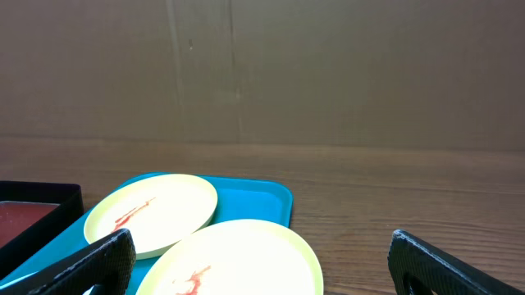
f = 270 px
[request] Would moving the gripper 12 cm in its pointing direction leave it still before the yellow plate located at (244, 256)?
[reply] Yes
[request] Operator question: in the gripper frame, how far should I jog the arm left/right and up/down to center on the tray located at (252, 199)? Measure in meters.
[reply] left by 0.015; down by 0.184
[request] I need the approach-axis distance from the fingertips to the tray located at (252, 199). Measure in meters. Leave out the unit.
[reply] 0.282
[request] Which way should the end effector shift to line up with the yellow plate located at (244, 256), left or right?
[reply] left
